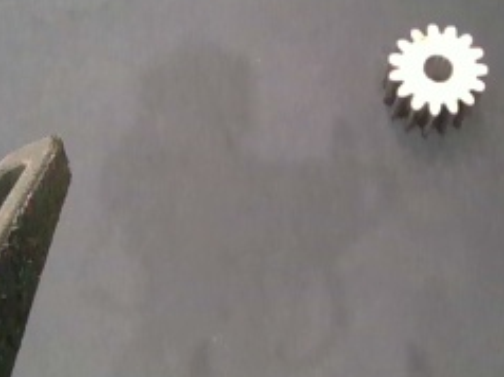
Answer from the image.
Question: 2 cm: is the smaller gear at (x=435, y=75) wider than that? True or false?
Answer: True.

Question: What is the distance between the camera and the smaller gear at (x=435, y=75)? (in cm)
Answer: Looks like 37.0 cm.

